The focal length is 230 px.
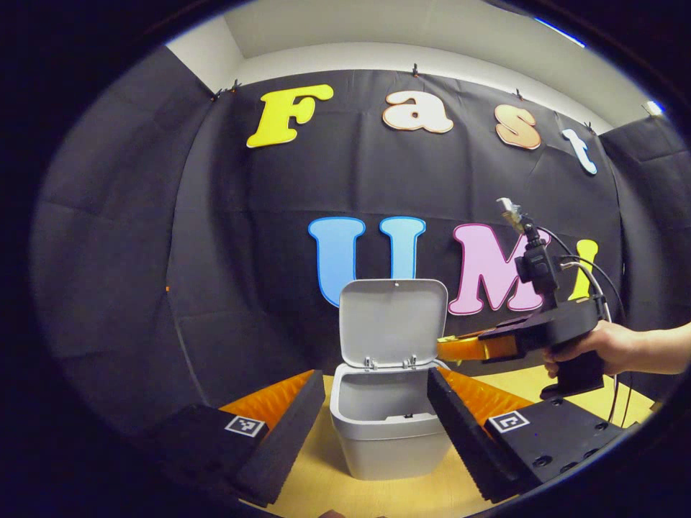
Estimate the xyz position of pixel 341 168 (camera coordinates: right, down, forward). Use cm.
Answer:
(-1.8, -30.2, 63.3)

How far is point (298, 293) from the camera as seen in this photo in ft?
2.295

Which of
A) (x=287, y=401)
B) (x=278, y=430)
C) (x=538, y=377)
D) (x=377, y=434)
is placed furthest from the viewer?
(x=538, y=377)

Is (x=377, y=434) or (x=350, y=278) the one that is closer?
(x=377, y=434)

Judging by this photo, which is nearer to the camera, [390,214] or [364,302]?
[364,302]

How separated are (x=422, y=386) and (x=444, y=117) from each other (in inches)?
33.82

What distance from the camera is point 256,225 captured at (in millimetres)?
686

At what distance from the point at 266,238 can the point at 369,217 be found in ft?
1.064

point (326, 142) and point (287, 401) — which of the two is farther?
point (326, 142)

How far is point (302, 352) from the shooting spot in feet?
2.421

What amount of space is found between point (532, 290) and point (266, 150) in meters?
1.023

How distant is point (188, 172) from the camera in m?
0.615

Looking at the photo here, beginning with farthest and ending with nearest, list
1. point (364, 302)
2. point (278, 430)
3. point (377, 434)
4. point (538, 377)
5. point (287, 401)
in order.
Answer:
point (538, 377)
point (364, 302)
point (377, 434)
point (287, 401)
point (278, 430)

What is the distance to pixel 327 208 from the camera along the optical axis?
65.0cm

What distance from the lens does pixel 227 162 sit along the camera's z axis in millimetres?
655

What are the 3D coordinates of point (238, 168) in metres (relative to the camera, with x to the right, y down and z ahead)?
(-0.366, -0.341, 0.661)

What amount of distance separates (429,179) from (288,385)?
0.660 meters

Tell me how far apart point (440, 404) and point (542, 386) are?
2.766 feet

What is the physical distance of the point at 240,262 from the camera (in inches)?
27.38

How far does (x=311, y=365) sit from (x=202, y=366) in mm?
412

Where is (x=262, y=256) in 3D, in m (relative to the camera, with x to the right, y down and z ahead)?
(-0.265, -0.010, 0.701)

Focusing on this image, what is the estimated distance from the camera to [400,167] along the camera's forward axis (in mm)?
613

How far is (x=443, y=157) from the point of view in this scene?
585mm
